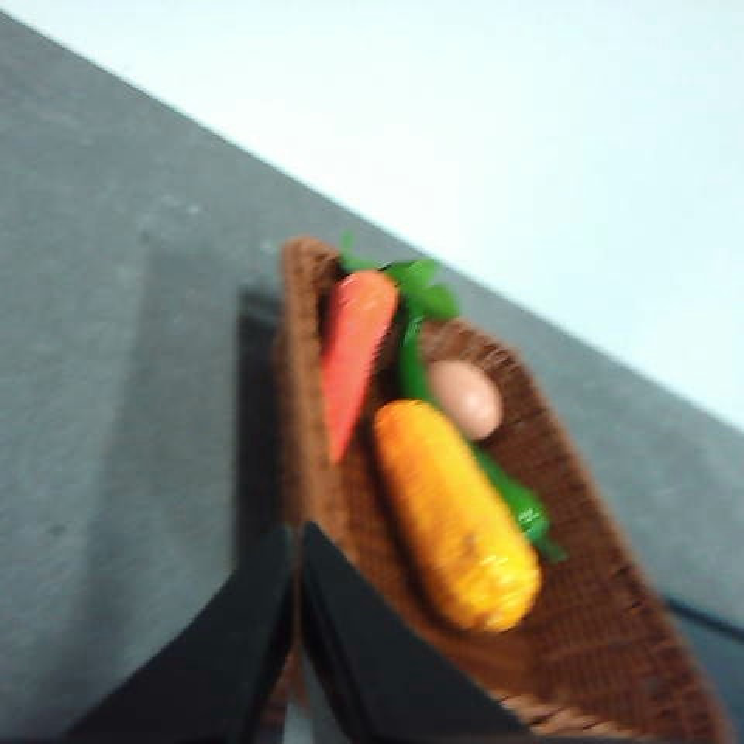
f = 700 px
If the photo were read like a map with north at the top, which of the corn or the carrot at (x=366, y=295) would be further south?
the corn
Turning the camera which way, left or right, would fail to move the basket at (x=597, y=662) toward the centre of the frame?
left
